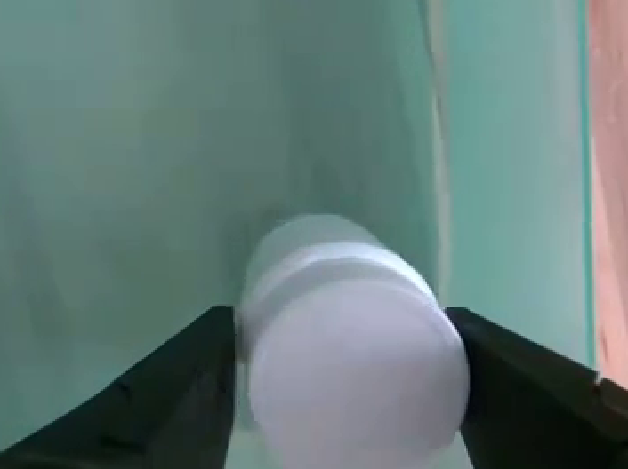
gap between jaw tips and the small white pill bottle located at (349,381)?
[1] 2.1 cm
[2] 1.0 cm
[1] 2.1 cm
